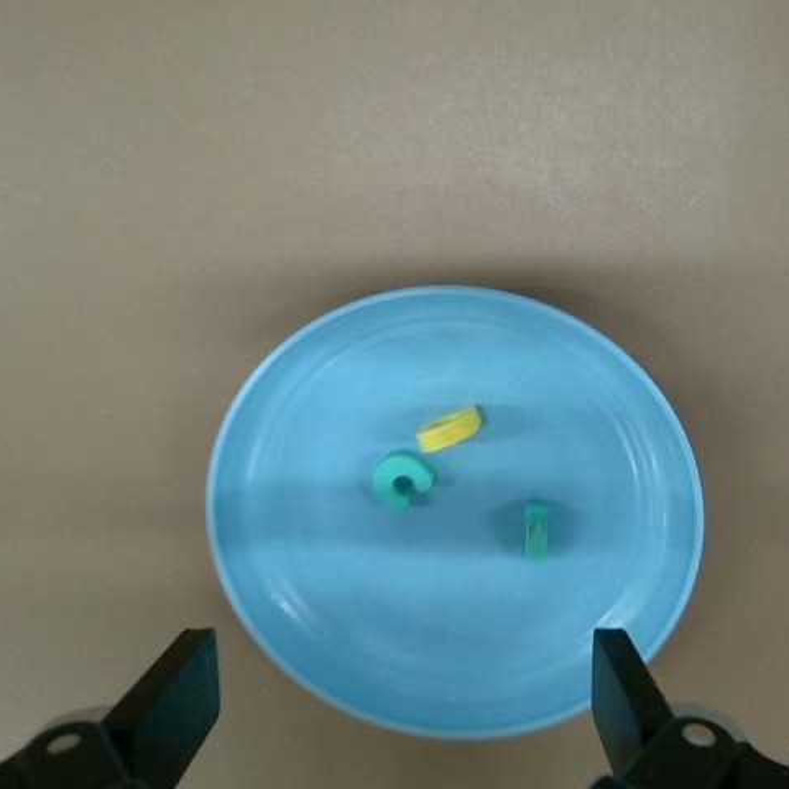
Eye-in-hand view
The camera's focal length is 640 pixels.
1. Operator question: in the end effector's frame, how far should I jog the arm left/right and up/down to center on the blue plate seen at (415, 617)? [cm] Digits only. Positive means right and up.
-0.5, -4.9
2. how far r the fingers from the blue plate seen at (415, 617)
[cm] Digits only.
13.7
